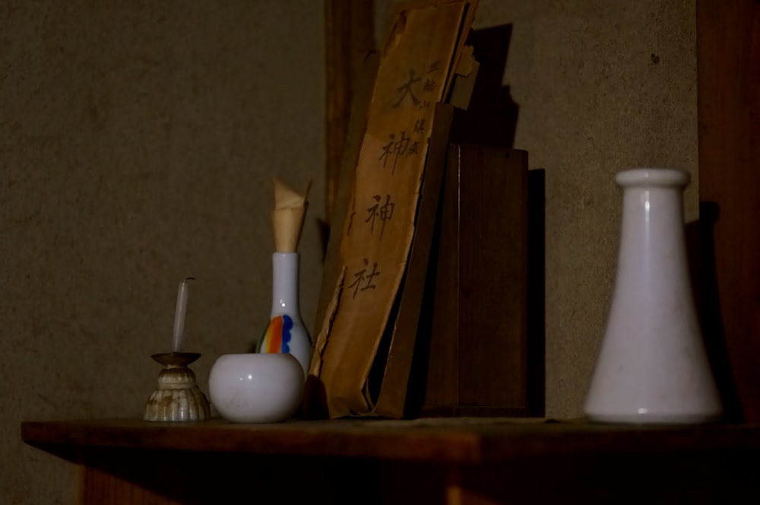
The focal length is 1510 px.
The scene depth at the paper cone is 1152 millimeters.
The tall white vase near (653,315) sits 961 millimeters from the camera.
The camera is separated from the white porcelain bowl by 1008 millimeters.
